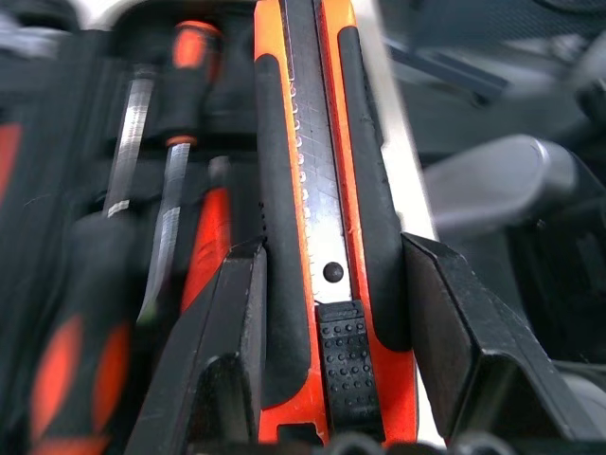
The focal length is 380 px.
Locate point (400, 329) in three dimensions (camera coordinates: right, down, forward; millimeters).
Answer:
(24, 25, 91)

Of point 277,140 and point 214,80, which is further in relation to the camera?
point 214,80

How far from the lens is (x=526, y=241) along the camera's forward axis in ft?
1.21

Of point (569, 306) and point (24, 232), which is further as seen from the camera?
point (569, 306)

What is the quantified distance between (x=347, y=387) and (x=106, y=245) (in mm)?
109

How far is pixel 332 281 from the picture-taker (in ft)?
0.32

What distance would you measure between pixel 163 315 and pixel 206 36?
159 millimetres

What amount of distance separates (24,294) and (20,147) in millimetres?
70

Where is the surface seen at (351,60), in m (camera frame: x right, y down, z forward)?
(0.015, -0.052, 0.116)

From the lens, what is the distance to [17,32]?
0.654 feet

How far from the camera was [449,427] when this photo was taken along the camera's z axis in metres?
0.07

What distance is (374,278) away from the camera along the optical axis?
0.10m

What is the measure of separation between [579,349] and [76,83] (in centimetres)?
40.0

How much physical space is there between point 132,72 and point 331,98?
0.14 meters

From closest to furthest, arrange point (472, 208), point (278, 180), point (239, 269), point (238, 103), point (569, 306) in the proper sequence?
1. point (239, 269)
2. point (278, 180)
3. point (238, 103)
4. point (569, 306)
5. point (472, 208)

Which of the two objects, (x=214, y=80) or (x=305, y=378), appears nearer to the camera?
(x=305, y=378)

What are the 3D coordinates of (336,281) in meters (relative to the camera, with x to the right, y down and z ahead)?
(0.009, 0.014, 0.098)

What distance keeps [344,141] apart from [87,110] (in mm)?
134

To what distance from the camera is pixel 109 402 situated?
122 mm

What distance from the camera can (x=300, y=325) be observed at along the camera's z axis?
0.09 metres

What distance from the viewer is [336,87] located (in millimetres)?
114

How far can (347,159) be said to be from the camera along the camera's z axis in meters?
0.11

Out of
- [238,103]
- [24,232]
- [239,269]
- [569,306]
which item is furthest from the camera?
[569,306]
